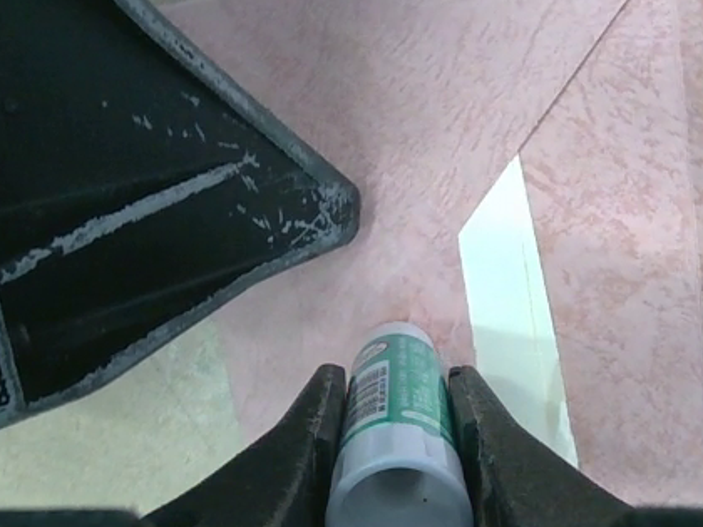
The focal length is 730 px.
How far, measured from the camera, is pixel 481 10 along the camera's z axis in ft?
0.493

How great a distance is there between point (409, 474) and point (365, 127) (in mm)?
84

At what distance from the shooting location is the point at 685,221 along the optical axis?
0.491 feet

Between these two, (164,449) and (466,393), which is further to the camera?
(164,449)

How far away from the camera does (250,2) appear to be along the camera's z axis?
0.523 ft

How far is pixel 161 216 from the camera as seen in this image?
12.1 cm

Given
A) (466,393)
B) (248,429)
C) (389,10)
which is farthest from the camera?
(248,429)

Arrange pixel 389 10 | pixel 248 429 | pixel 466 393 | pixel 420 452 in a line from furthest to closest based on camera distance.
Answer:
1. pixel 248 429
2. pixel 389 10
3. pixel 466 393
4. pixel 420 452

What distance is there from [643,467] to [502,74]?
0.094m

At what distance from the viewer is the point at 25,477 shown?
19.6 centimetres

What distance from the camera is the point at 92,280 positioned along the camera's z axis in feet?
0.376

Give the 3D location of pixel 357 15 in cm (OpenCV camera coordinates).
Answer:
(0.2, -5.2, 15.5)

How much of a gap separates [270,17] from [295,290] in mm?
60

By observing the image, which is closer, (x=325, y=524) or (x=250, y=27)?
(x=325, y=524)

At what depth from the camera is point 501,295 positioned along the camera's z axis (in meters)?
0.160

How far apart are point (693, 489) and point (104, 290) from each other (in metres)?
0.135

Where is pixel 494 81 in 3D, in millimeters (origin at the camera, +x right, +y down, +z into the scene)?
(30, -38, 152)

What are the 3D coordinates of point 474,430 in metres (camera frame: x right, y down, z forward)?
(0.020, 0.027, 0.114)

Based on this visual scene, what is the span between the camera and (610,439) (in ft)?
0.530

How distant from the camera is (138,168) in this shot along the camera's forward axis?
11.6 cm

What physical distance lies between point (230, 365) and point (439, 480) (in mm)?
89

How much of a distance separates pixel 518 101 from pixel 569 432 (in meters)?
0.075

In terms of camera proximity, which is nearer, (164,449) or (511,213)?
(511,213)
